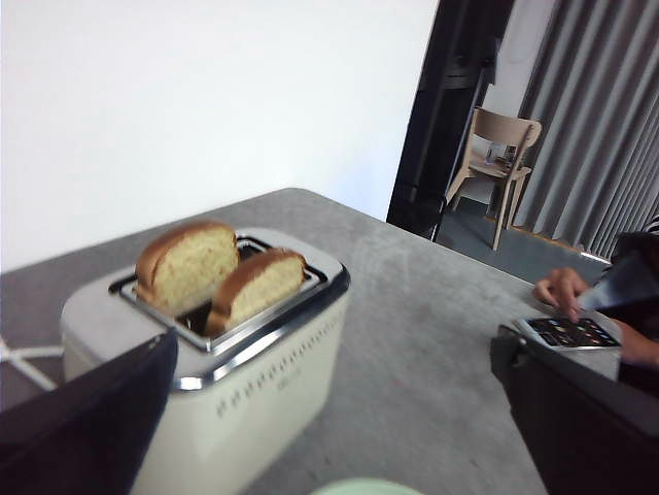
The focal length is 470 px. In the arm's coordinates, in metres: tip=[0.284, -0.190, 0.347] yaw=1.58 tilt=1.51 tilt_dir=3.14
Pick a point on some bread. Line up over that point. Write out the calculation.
Bread: pixel (188, 265)
Spot straight below the gripper: below the image
Error right in the image ≈ -0.116 m
Error up in the image ≈ 0.269 m
Image right, in the arm's axes = (cos(yaw), sin(yaw)) = (cos(1.58), sin(1.58)) = (-0.009, 1.000)
Image up, in the arm's axes = (-sin(yaw), cos(yaw)) = (-1.000, -0.009)
Move = error right * image right + error up * image up = -0.116 * (-0.009, 1.000) + 0.269 * (-1.000, -0.009) = (-0.268, -0.118) m
Goal = tip + move = (0.284, -0.190) + (-0.268, -0.118) = (0.016, -0.308) m
Distance to move = sqrt((-0.268)^2 + (-0.118)^2) = 0.293 m
Lined up to begin with (within 0.02 m)? 0.293 >= 0.02, so no
